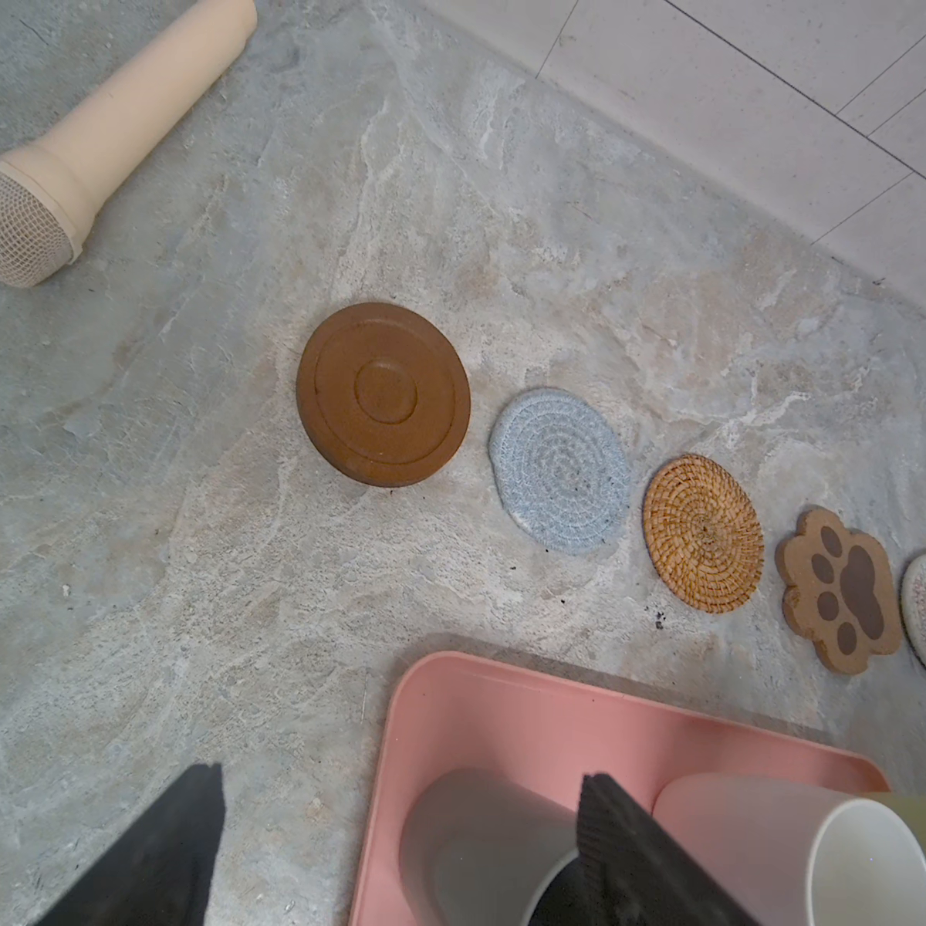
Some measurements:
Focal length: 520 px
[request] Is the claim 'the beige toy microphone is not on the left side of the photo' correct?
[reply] no
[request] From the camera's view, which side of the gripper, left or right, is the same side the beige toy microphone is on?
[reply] left
